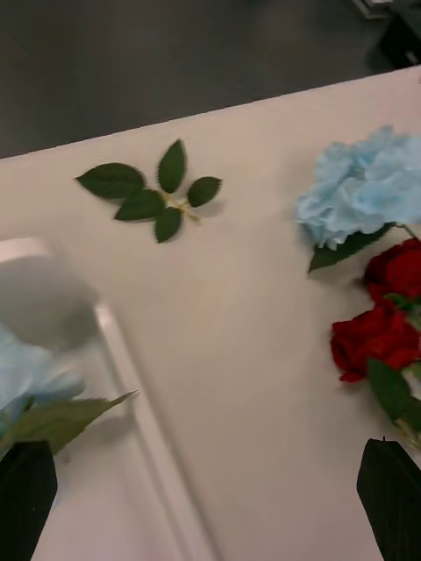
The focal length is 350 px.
Q1. How far away does the spot at pixel (155, 93) sit from the point where this was shot (inches)? Round it. Spell it out.
A1. Sixty inches.

Q2. how far is it the spot at pixel (187, 435) to the spot at pixel (155, 93)
Measure in inches. Round it. Spell it out.
A2. Sixty-three inches.

Q3. Could you estimate how far the spot at pixel (385, 344) is from the camera (inches)? Round it. Spell it out.
A3. Thirteen inches.

Q4. nearer the camera? the spot at pixel (387, 195) or the spot at pixel (391, 95)
A4. The spot at pixel (387, 195).

